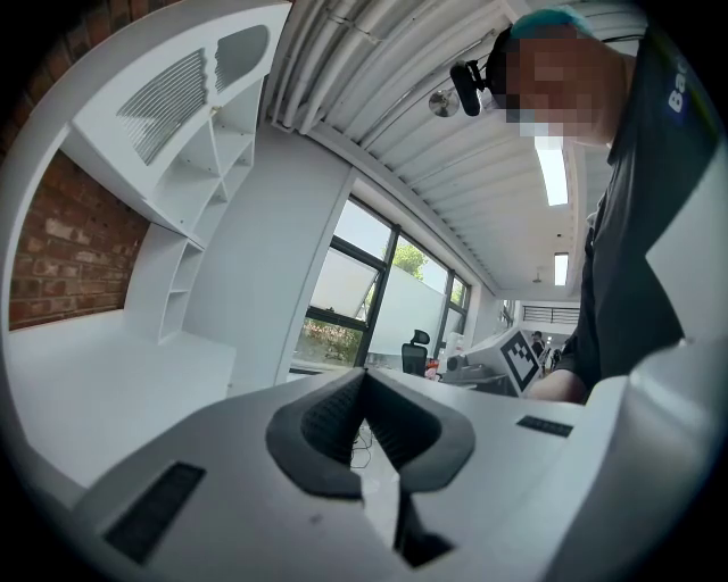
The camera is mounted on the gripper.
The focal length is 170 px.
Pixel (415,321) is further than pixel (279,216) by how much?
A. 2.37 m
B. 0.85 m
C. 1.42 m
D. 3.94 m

C

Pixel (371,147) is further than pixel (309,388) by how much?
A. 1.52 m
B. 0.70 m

A

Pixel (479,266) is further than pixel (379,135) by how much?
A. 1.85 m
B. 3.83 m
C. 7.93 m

A

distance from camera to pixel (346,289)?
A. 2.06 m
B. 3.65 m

A

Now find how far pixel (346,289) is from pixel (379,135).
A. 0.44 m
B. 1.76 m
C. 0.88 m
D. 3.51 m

B

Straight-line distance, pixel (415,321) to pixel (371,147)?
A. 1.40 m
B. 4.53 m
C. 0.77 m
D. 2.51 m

D

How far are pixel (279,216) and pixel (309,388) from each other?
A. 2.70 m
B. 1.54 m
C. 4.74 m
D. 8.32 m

B

